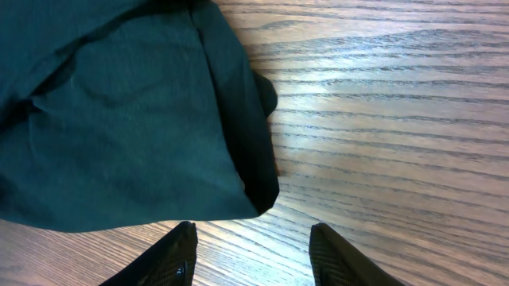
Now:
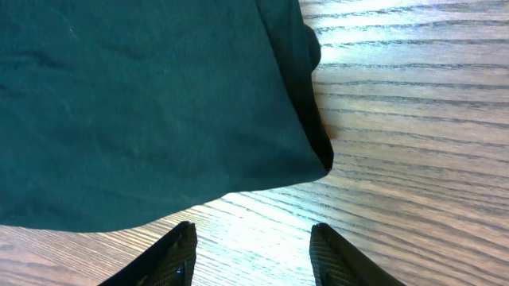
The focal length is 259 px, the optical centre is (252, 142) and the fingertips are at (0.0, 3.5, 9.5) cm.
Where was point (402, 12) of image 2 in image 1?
[404, 70]
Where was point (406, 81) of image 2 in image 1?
[408, 131]
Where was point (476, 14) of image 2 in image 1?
[471, 76]
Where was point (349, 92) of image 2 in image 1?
[355, 138]
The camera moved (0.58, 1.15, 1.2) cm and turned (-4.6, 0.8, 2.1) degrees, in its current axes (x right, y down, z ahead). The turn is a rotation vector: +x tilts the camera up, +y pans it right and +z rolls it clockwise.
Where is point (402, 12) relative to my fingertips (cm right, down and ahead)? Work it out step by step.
In image 1: (404, 70)
Lens distortion: small
With the camera's turn undone = (404, 70) rotated by (4.6, -0.8, -2.1) degrees = (400, 42)
Disparity in y = 42 - 12 = 30 px
Pixels from centre = 42 - 142 = -100 px
Depth = (focal length × move down - pixels from centre × move ahead) / disparity = (259 × 1.15 - (-100) × 1.2) / 30 = (297.85 - (-120)) / 30 = 417.85 / 30 = 13.9 cm
Right of the camera ≈ 8.2 cm
Down from the camera ≈ -7.1 cm
Offset = (right, down, depth) - fingertips = (8.2, -7.1, 13.9) - (0.0, 3.5, 9.5) = (8.2, -10.6, 4.4) cm
Between the fingers? no
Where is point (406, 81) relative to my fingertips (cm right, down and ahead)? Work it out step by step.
In image 1: (408, 131)
Lens distortion: small
With the camera's turn undone = (408, 131) rotated by (4.6, -0.8, -2.1) degrees = (403, 105)
Disparity in y = 105 - 81 = 24 px
Pixels from centre = 105 - 142 = -37 px
Depth = (focal length × move down - pixels from centre × move ahead) / disparity = (259 × 1.15 - (-37) × 1.2) / 24 = (297.85 - (-44.4)) / 24 = 342.25 / 24 = 14.3 cm
Right of the camera ≈ 8.7 cm
Down from the camera ≈ -3.4 cm
Offset = (right, down, depth) - fingertips = (8.7, -3.4, 14.3) - (0.0, 3.5, 9.5) = (8.7, -6.9, 4.8) cm
Between the fingers? no
